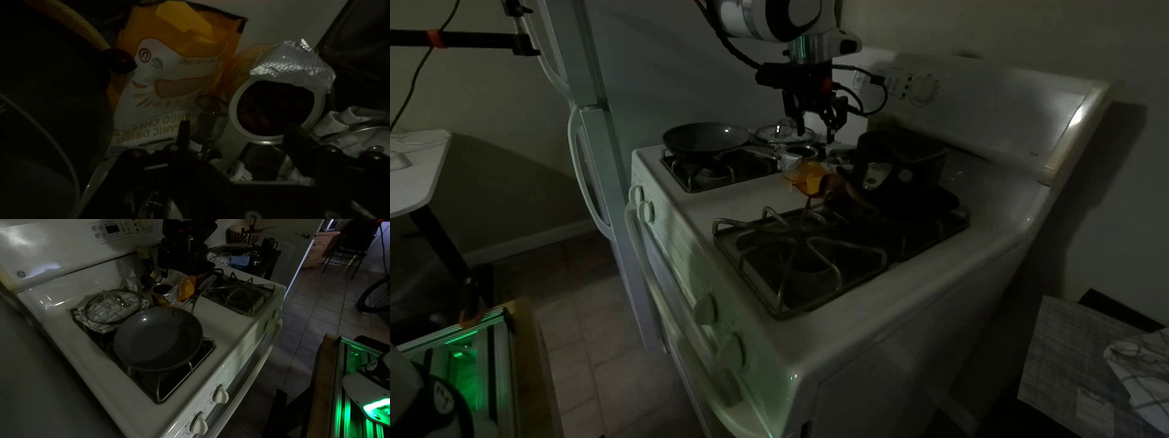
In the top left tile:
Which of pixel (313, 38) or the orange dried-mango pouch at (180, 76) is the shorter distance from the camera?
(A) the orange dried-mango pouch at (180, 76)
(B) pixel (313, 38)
A
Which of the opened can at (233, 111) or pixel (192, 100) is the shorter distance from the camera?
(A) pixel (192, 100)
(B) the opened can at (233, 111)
B
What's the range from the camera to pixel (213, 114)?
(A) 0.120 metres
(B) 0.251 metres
B
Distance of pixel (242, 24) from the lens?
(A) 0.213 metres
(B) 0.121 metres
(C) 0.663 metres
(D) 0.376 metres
A
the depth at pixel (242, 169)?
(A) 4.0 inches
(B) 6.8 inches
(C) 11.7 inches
C
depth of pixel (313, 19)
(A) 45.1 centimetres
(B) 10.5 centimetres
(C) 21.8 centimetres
C
